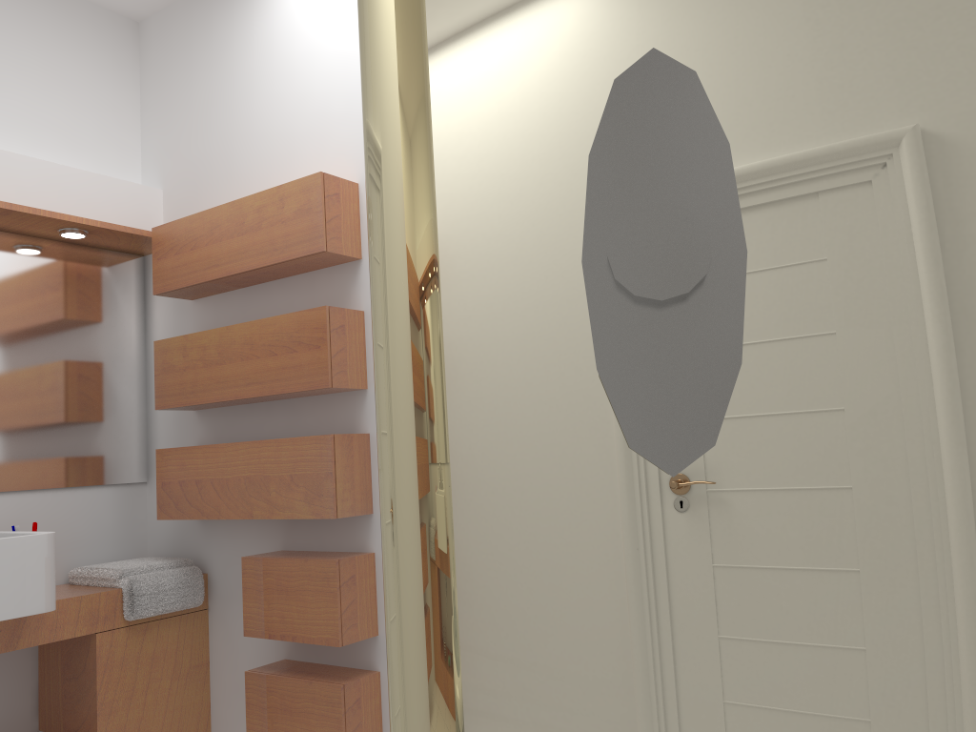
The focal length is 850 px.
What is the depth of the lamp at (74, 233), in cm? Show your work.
Opposite edges: (58, 232), (87, 234)
Actual span ≈ 9.9 cm
Span in the image = sqrt((87 - 58)^2 + (234 - 232)^2) = 29 px
Depth = focal length * actual span / span in the image = 850 * 9.9 / 29 = 290.2 cm
